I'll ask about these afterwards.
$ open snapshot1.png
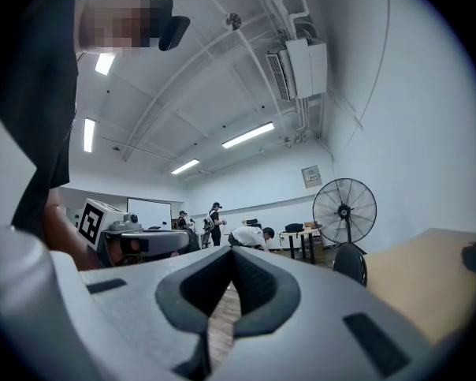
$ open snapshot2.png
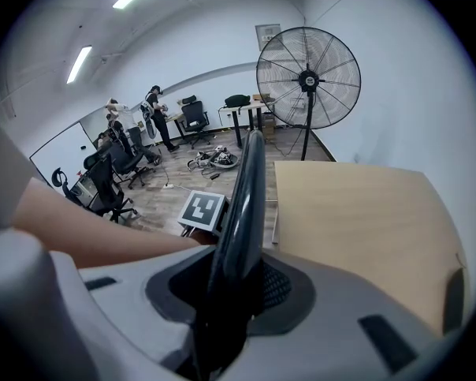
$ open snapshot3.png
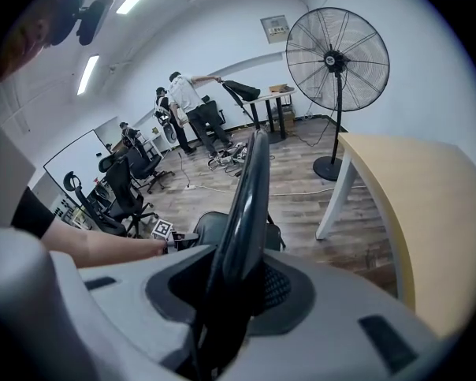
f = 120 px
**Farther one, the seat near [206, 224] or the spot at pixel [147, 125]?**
the spot at pixel [147, 125]

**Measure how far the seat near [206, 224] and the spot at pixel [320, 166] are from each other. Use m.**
~1.33 m

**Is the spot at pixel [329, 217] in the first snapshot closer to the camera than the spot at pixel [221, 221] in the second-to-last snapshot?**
no

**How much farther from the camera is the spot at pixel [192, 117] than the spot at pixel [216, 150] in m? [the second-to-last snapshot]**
~0.52 m

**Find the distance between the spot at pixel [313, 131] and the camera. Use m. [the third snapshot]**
~1.83 m

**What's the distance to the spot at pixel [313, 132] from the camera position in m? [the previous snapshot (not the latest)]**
~2.11 m

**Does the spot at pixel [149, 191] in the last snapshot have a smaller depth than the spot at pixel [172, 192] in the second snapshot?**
no

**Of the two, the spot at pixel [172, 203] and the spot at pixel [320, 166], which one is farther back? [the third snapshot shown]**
the spot at pixel [172, 203]

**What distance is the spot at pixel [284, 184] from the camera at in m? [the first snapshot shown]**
~3.44 m

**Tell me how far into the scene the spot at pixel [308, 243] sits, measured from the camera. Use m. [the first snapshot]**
~2.67 m

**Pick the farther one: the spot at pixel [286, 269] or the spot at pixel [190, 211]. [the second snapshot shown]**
the spot at pixel [190, 211]

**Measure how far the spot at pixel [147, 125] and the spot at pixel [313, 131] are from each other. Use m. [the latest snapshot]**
~4.70 m

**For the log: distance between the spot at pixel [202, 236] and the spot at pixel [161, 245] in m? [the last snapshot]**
~0.18 m

